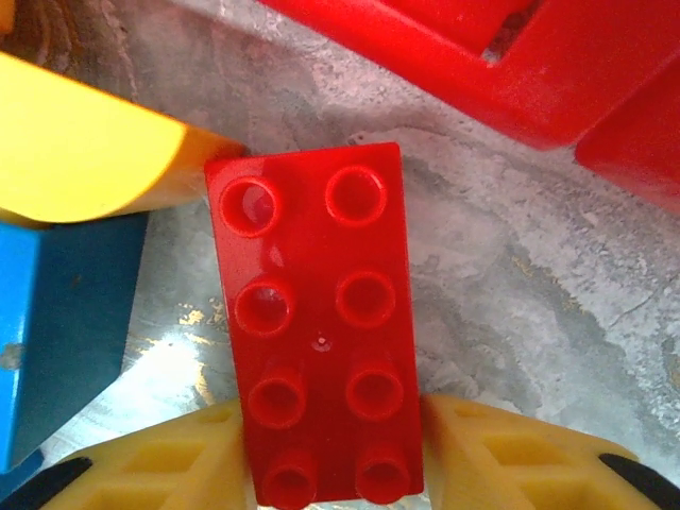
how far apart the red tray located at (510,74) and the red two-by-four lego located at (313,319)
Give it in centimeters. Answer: 4.5cm
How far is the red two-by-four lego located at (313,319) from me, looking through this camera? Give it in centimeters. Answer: 6.9cm
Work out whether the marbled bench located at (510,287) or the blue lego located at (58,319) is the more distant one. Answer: the marbled bench
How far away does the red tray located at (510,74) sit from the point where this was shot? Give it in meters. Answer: 0.049m
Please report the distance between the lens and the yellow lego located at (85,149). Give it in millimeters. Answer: 53mm
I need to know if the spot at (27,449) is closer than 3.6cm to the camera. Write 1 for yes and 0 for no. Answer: 0
